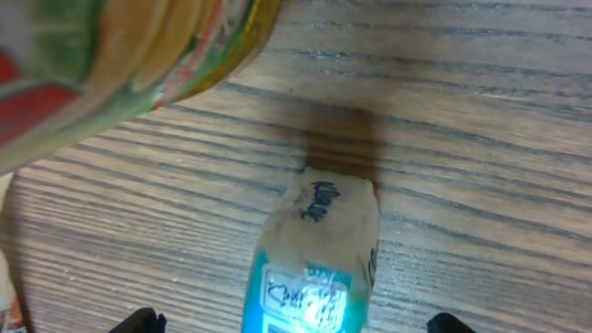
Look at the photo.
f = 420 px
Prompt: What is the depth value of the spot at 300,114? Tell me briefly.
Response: Seen from the camera, the spot at 300,114 lies at a depth of 5.0 in.

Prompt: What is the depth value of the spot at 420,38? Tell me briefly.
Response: Seen from the camera, the spot at 420,38 lies at a depth of 4.4 in.

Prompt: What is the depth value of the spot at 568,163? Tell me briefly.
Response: Seen from the camera, the spot at 568,163 lies at a depth of 4.6 in.

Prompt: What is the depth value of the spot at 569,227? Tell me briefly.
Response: Seen from the camera, the spot at 569,227 lies at a depth of 4.8 in.

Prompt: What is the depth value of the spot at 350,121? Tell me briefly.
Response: Seen from the camera, the spot at 350,121 lies at a depth of 4.9 in.

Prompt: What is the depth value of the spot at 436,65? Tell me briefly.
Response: Seen from the camera, the spot at 436,65 lies at a depth of 4.5 in.

